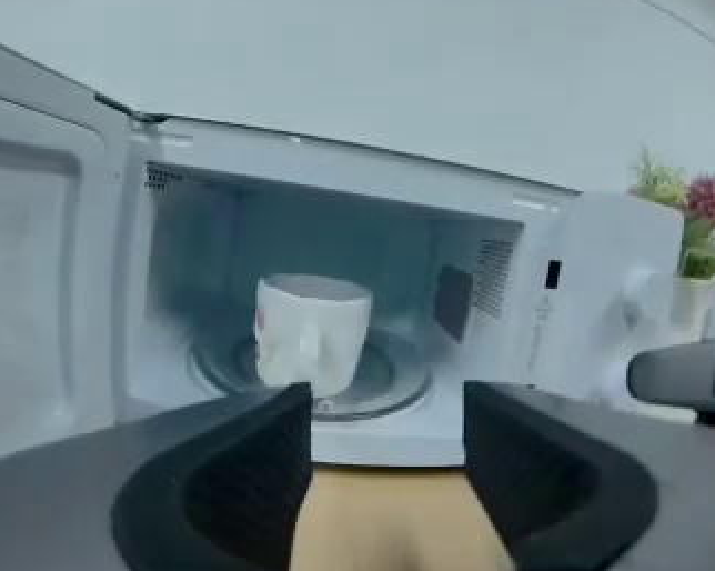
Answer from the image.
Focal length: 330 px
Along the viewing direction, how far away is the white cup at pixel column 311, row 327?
It's roughly 26 cm from the lens.
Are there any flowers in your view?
Yes, there are some flowers at the right edge.
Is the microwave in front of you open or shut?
Open
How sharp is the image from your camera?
It is rather soft and slightly blurry, with little fine detail.
